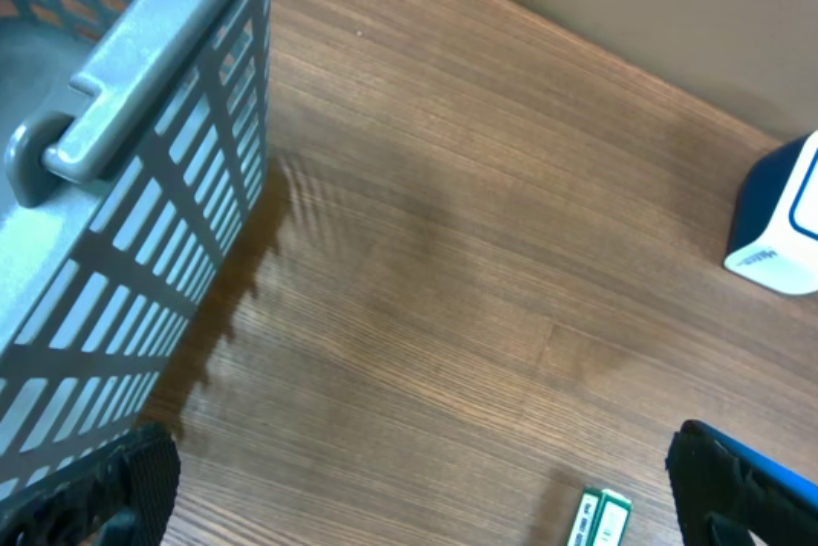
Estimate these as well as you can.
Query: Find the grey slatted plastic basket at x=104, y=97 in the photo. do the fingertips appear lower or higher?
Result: The fingertips are lower in the photo.
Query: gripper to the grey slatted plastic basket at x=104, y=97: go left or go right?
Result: With respect to the fingers, the grey slatted plastic basket at x=104, y=97 is located on the left.
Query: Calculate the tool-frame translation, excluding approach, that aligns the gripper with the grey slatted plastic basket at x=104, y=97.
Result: Aligning the claw with the grey slatted plastic basket at x=104, y=97 in the gripper's own frame takes 7 cm left and 6 cm up.
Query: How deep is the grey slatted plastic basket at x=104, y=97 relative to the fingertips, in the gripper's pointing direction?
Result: Along the gripper's pointing direction, the grey slatted plastic basket at x=104, y=97 lies ahead of the fingertips by 4 cm.
